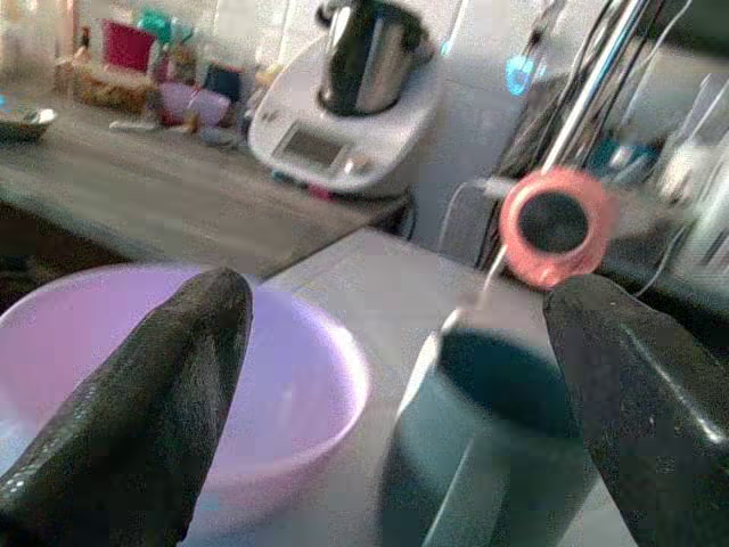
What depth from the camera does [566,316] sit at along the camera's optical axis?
0.300ft

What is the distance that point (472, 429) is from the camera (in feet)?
0.495

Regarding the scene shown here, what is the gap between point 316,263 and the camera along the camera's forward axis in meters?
0.488

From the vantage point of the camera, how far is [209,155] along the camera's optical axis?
779 millimetres

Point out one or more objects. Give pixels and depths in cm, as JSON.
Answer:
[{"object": "dark teal cup", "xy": [496, 438], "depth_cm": 14.6}]

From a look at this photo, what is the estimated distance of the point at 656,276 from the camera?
59.4 cm

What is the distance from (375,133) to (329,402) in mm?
620

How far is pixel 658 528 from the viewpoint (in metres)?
0.065

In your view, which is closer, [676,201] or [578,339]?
[578,339]

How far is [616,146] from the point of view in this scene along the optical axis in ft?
2.266

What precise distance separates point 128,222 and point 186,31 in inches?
32.93

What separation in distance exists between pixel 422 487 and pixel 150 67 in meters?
1.156

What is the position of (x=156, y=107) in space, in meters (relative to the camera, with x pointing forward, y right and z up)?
(0.943, -0.427, 0.327)

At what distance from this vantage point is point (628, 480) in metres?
0.072

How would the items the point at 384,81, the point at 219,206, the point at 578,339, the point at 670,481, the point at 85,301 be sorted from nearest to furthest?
the point at 670,481
the point at 578,339
the point at 85,301
the point at 219,206
the point at 384,81

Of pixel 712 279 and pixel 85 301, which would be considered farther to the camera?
pixel 712 279

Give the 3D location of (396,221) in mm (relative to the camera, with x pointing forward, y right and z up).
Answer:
(924, 65, 90)

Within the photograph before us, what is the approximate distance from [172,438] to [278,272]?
38.1 cm
